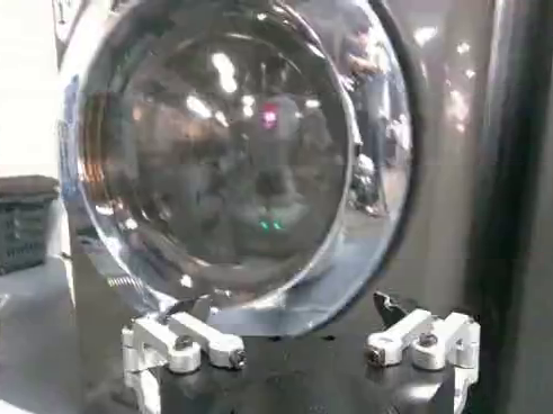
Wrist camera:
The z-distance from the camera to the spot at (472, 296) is 15.6 inches.
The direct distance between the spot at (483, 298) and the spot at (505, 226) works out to 3.2 inches.
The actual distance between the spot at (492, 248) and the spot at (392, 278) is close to 4.2 inches.
